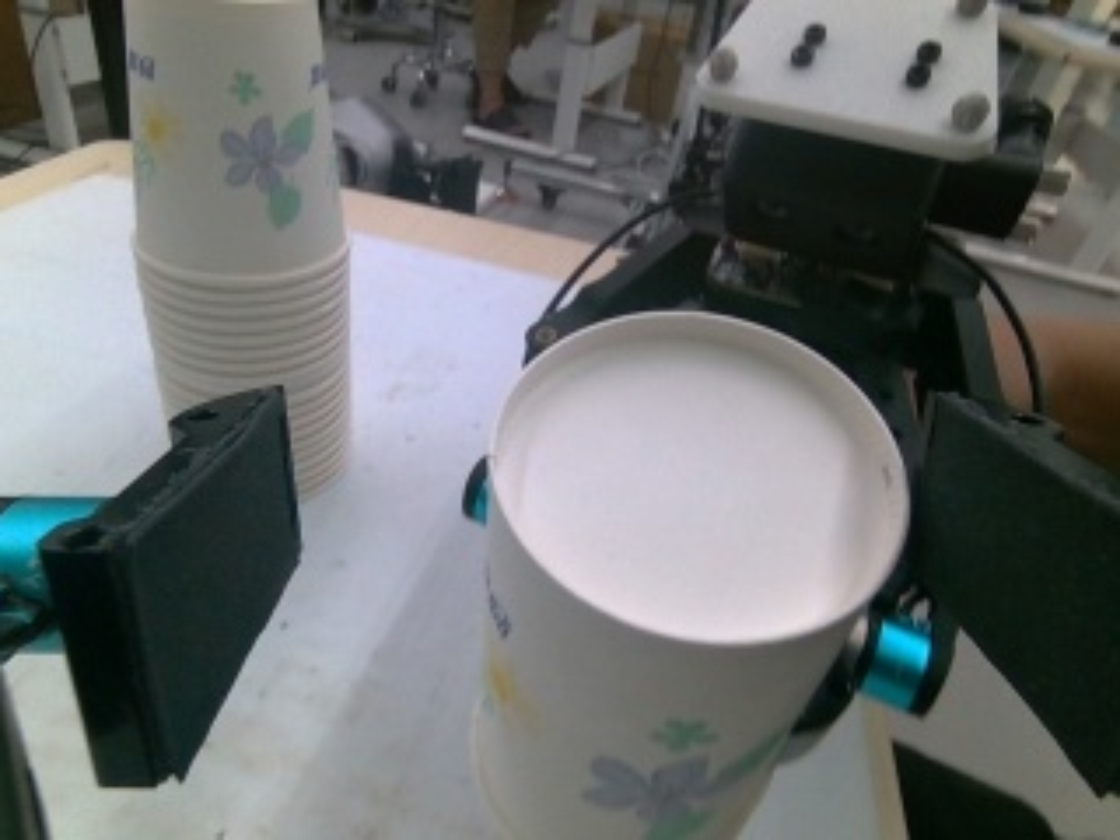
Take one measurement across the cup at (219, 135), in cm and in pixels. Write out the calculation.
Physical size ~ 5.7 cm
Edges: (135, 141), (330, 128)
Size in pixels = sqrt((330 - 135)**2 + (141 - 128)**2) = 195 px
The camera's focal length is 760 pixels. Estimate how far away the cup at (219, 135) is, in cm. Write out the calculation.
Depth = focal length * physical size / size in pixels = 760 * 5.7 / 195 = 22.2 cm
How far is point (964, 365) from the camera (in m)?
0.17
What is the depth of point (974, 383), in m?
0.16
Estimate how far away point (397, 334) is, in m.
0.42
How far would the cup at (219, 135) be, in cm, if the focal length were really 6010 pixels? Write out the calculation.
Depth = focal length * physical size / size in pixels = 6010 * 5.7 / 195 = 175.7 cm
